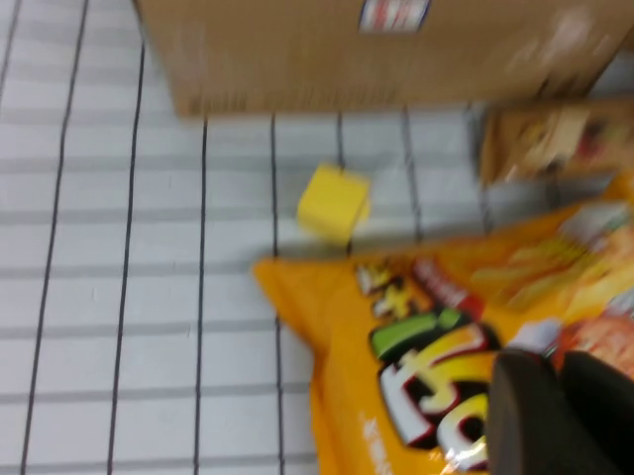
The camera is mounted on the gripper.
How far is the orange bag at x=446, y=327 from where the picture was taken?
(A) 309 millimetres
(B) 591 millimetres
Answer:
(A) 309 millimetres
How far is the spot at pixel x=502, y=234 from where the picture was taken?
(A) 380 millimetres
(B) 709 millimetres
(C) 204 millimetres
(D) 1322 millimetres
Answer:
(A) 380 millimetres
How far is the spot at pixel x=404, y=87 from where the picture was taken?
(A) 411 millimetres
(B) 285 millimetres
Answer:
(A) 411 millimetres
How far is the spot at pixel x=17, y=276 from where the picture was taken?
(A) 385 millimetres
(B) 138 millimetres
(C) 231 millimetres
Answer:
(A) 385 millimetres
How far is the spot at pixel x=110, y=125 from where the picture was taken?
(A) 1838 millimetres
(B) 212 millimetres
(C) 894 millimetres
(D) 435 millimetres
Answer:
(D) 435 millimetres
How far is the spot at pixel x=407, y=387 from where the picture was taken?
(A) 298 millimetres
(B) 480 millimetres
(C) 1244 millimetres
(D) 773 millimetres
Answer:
(A) 298 millimetres
